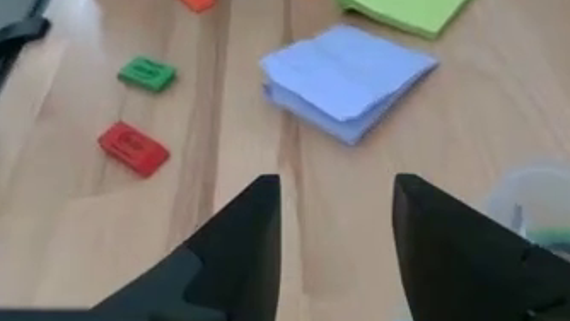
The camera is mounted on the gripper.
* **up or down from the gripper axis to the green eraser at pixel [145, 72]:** down
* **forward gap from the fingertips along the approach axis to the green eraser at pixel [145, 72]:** 26.3 centimeters
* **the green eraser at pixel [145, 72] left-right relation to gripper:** left
